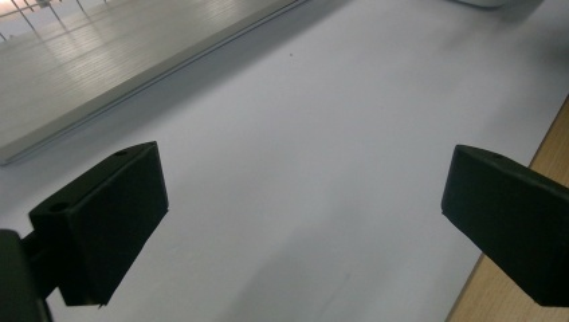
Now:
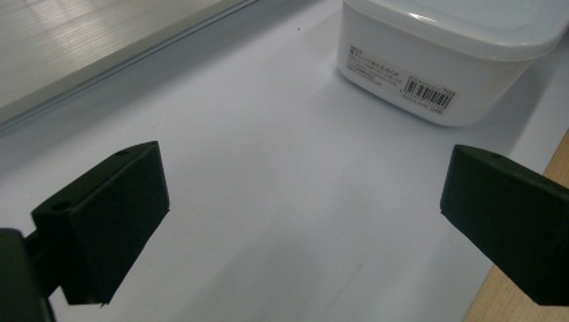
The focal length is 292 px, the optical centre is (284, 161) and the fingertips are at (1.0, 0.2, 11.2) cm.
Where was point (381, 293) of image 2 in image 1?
[370, 298]
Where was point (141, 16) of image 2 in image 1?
[147, 48]
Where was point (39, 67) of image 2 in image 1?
[53, 100]
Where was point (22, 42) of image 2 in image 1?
[38, 76]
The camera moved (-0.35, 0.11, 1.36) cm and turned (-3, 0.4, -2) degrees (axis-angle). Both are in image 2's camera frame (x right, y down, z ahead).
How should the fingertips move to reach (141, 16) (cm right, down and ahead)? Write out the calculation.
Match in image 1: (147, 48)
Lens distortion: small
With the camera's turn undone = (147, 48) rotated by (3, -0.4, 2) degrees = (146, 25)
Shift in y = 25 - 16 = 9 px, too small to triangulate
Estimated depth ≈ 23.6 cm
Right of the camera ≈ -11.7 cm
Down from the camera ≈ -11.8 cm
From the fingertips = (right, down, depth) - fingertips = (-11.7, -11.8, 23.6) - (1.0, 0.2, 11.2) = (-12.7, -12.0, 12.4) cm
Is that point where the fingertips would close? no
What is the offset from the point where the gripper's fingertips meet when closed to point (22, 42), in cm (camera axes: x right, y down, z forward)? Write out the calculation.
Match in image 1: (38, 76)
Lens distortion: small, but the parallax is too slight for a reliable depth
Estimated depth ≈ 21.8 cm
Right of the camera ≈ -19.8 cm
Down from the camera ≈ -9.0 cm
From the fingertips = (right, down, depth) - fingertips = (-19.8, -9.0, 21.8) - (1.0, 0.2, 11.2) = (-20.8, -9.2, 10.6) cm
Is that point where the fingertips would close? no
